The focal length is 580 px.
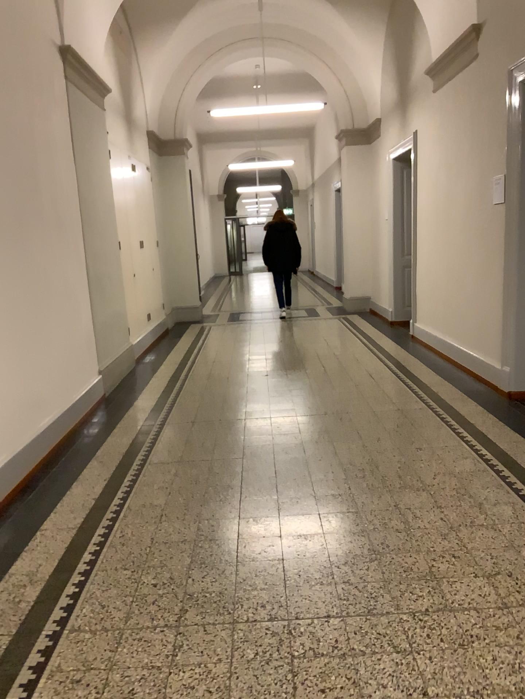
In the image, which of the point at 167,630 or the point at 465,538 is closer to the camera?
the point at 167,630

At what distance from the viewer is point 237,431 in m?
4.17

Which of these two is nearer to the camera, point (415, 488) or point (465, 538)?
point (465, 538)

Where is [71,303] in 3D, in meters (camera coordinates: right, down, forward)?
(-1.53, -0.31, 4.68)

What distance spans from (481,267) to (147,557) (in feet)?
12.2

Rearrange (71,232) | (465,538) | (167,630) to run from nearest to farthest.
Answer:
(167,630) → (465,538) → (71,232)

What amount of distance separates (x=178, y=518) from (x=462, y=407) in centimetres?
239

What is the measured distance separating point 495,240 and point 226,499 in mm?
3105

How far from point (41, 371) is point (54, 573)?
70.4 inches

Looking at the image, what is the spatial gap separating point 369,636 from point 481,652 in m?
0.36

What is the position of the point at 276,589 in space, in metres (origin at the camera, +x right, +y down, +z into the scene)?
(0.06, 0.99, 2.31)

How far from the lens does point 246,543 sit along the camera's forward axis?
2664mm

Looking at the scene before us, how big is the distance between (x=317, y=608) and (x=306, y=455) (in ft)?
4.87

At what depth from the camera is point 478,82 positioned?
4.87m

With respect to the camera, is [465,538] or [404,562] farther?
[465,538]

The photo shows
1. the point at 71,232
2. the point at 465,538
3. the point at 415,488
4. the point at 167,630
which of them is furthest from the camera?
the point at 71,232

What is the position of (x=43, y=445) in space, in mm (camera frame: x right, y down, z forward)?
(-1376, 654, 3680)

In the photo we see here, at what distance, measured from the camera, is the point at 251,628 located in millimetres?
2078

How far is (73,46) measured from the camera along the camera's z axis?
197 inches

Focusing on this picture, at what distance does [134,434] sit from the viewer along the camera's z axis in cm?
415

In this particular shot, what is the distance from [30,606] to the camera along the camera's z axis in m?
2.25

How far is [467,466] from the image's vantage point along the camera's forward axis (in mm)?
3309

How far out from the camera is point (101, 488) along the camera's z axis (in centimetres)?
331
